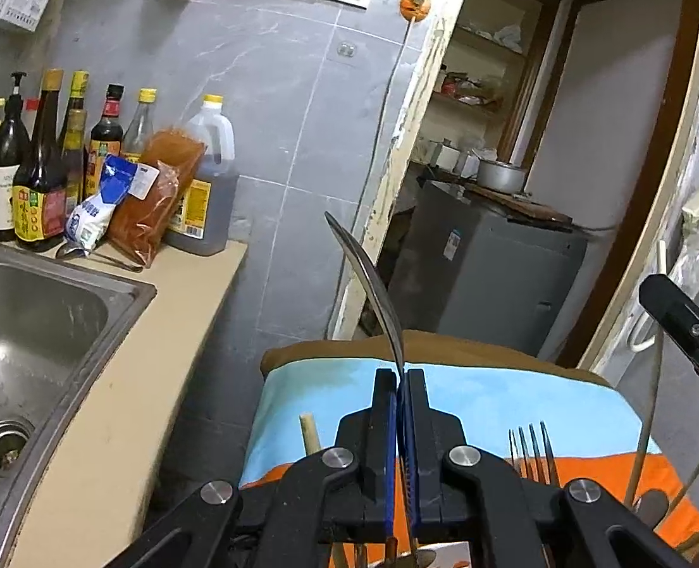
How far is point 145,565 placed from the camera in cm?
4.8

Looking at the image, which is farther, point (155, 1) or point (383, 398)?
point (155, 1)

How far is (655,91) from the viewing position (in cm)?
91.0

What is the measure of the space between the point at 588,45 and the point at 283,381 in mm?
1900

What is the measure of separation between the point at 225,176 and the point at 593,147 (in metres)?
1.399

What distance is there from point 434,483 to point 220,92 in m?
0.677

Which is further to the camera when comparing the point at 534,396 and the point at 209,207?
the point at 209,207

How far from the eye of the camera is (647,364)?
84.2cm

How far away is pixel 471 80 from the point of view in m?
1.792

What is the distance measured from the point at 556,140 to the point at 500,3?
90.9cm

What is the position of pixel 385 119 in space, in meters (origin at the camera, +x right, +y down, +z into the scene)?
(0.058, -0.286, 0.635)

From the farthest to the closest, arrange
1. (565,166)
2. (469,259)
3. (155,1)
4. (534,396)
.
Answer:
(565,166)
(469,259)
(155,1)
(534,396)

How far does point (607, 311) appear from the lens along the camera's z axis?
89.8 centimetres

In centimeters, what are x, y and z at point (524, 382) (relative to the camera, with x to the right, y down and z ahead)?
(22.8, 13.2, 46.7)

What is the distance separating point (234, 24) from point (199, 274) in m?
0.423

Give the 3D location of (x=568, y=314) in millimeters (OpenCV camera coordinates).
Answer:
(798, 116, 1265)

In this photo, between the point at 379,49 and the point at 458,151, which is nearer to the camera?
the point at 379,49

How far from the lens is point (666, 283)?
13.0cm

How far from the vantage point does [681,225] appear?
732mm

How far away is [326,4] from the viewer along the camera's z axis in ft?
1.751

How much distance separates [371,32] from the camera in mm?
562

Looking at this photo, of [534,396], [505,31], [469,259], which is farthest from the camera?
[505,31]

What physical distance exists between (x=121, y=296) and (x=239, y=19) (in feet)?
1.569
